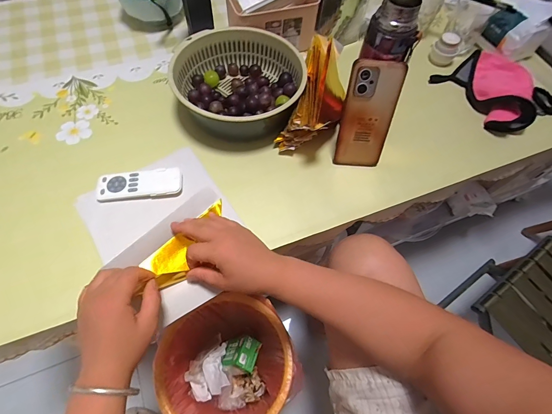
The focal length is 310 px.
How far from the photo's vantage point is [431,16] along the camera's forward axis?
0.641 metres

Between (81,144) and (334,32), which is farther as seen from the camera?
(334,32)

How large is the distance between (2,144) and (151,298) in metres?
0.399

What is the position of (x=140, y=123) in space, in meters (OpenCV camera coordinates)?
(-0.245, -0.151, 0.555)

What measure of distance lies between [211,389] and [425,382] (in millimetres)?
455

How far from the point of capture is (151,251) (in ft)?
1.398

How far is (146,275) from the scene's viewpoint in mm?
376

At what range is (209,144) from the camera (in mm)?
537

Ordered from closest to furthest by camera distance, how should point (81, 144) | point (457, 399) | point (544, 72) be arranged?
point (457, 399) → point (81, 144) → point (544, 72)

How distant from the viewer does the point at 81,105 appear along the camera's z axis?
56.5 centimetres

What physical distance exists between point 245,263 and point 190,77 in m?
0.387

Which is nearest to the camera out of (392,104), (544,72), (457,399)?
(457,399)

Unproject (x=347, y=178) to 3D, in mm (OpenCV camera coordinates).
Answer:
(124, -48, 529)

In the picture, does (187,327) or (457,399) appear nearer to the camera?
(457,399)

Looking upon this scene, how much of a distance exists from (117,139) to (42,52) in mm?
290

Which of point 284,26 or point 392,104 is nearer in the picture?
point 392,104

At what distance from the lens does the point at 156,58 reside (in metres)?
0.633

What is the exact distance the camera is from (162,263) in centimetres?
42.5

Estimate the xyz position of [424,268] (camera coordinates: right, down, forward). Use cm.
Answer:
(57.5, 23.7, 118.9)

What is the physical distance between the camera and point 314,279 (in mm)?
381

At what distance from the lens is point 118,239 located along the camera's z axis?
438mm

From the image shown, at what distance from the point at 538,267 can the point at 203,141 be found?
31.06 inches

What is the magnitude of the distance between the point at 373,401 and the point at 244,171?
15.15 inches
